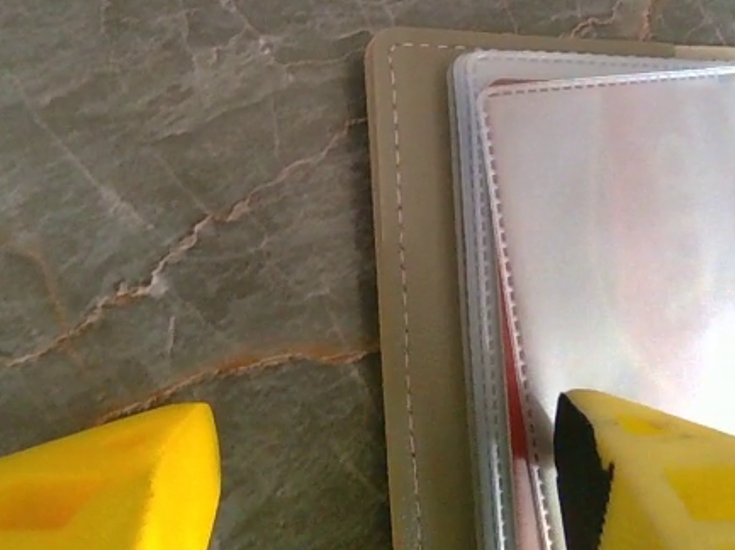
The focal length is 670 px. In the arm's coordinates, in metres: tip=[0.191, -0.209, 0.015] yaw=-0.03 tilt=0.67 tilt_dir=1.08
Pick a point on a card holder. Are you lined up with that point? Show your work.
Card holder: pixel (413, 284)
Spot straight below the gripper: (377, 418)
Offset right in the image ≈ 0.006 m
Offset up in the image ≈ 0.020 m
Image right, in the arm's axes = (cos(yaw), sin(yaw)) = (cos(-0.03), sin(-0.03)) = (1.000, -0.030)
Image up, in the arm's axes = (-sin(yaw), cos(yaw)) = (0.030, 1.000)
Move = offset right × image right + offset up × image up = 0.006 × (1.000, -0.030) + 0.020 × (0.030, 1.000) = (0.007, 0.020) m
New position = tip + move = (0.191, -0.209) + (0.007, 0.020) = (0.198, -0.189) m
Length of the move = √(0.007² + 0.020²) = 0.021 m
Lined up (within 0.02 m)? 0.021 ≥ 0.02, so no
